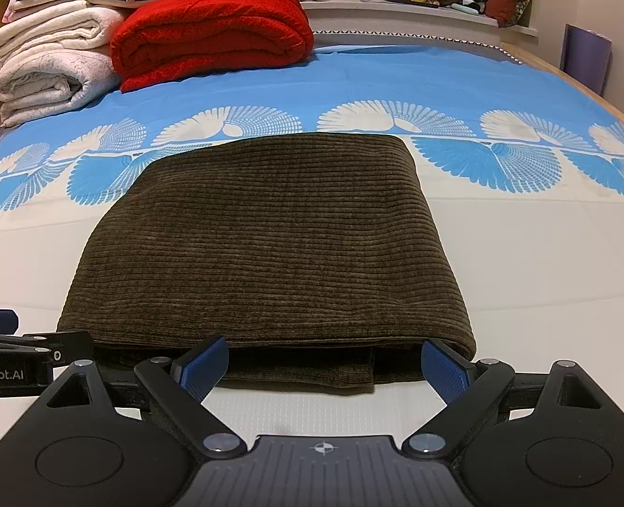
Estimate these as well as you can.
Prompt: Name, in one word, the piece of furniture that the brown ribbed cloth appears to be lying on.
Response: Bed

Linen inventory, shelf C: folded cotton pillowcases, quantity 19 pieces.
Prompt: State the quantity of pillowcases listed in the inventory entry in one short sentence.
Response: The entry lists 19 pieces.

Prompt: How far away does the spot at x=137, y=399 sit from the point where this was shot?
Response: Along the camera's viewing axis, the spot at x=137, y=399 is 8.0 centimetres out.

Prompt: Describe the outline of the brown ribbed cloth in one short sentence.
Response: It is roughly a trapezoid, narrower at the far edge and wider at the near edge.

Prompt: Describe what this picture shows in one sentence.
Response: A two-fingered gripper faces a folded dark brown ribbed cloth lying on a blue and white patterned sheet, with rolled or folded red and white bedding behind it.

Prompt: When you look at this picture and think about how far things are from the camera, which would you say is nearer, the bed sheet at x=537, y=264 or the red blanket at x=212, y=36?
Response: Of the two, the bed sheet at x=537, y=264 and the red blanket at x=212, y=36, the one nearest the camera is the bed sheet.

